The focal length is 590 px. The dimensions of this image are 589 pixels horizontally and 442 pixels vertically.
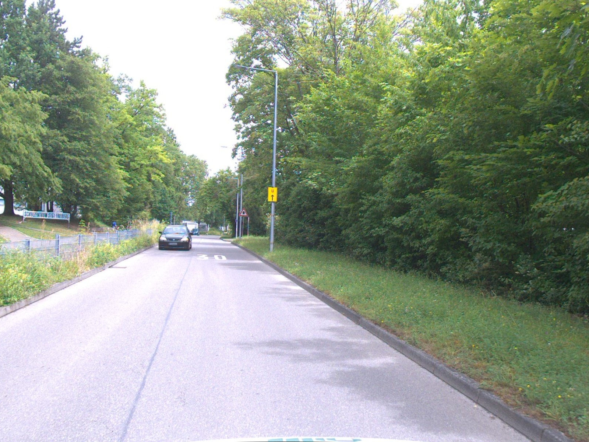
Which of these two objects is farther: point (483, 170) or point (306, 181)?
point (306, 181)

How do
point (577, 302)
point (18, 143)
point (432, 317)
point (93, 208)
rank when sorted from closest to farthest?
point (432, 317)
point (577, 302)
point (18, 143)
point (93, 208)

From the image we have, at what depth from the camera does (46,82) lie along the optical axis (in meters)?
48.8

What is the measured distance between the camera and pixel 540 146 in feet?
29.8

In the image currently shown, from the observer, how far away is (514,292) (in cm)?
1083

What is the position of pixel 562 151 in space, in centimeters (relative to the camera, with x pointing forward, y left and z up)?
(863, -386, 95)

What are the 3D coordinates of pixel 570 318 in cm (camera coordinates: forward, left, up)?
(784, -360, -121)

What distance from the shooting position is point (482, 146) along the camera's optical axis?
11.1 metres

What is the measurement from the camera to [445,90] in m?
15.2

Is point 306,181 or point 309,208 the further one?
point 309,208

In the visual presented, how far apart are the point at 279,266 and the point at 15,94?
109 feet

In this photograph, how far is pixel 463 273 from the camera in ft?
41.2

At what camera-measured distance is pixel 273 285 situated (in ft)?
48.8

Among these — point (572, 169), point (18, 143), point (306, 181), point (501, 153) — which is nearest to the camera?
point (572, 169)

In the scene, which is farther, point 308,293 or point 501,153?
point 308,293

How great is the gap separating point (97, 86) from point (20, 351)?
4855 centimetres

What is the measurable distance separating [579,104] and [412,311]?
14.0 feet

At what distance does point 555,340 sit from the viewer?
6144mm

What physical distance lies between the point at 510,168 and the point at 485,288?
259 cm

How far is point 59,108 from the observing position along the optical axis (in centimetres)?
4943

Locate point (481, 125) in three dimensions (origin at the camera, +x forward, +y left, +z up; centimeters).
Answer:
(1291, -404, 198)

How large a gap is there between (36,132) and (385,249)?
32554 mm

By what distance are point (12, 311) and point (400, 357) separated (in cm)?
643
